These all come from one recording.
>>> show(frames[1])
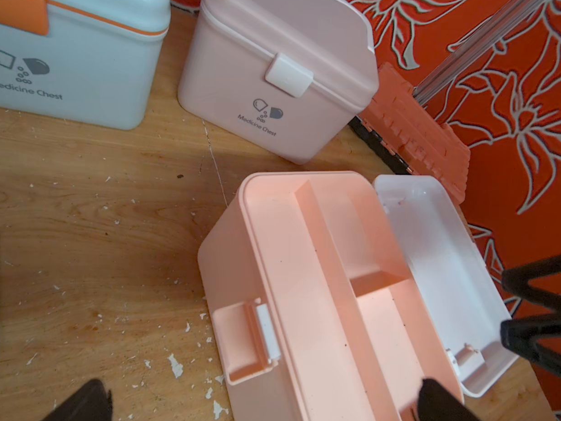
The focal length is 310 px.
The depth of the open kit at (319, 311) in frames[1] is 25 cm.
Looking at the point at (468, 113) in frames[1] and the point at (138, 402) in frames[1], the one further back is the point at (468, 113) in frames[1].
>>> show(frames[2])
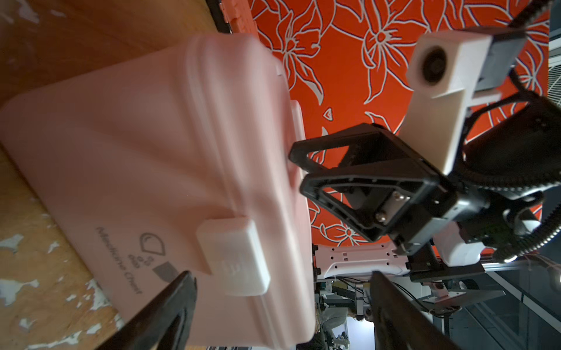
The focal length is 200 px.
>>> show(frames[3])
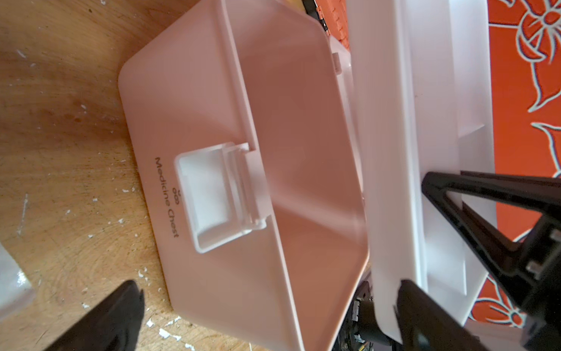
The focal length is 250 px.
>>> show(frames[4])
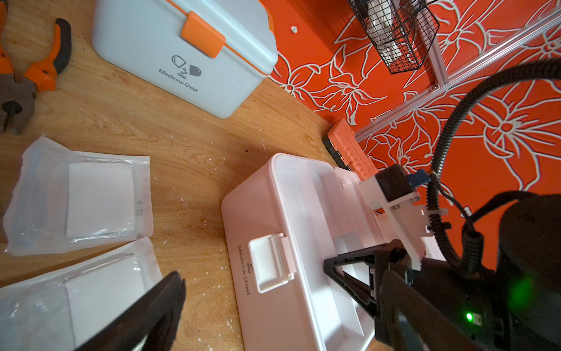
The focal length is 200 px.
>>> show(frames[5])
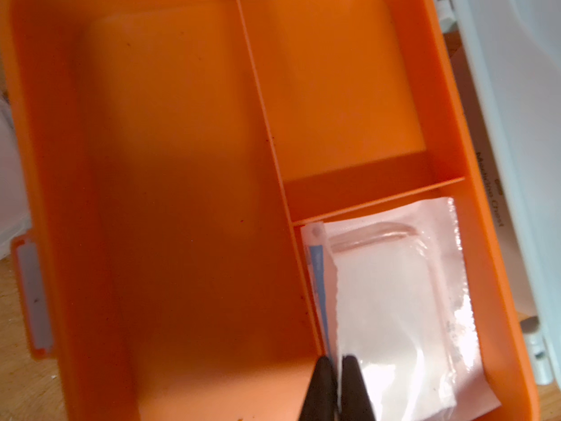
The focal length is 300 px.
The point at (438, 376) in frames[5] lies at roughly 12 cm from the camera.
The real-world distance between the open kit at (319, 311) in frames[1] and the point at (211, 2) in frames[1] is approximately 28 cm.
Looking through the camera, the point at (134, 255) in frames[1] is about 29 cm away.
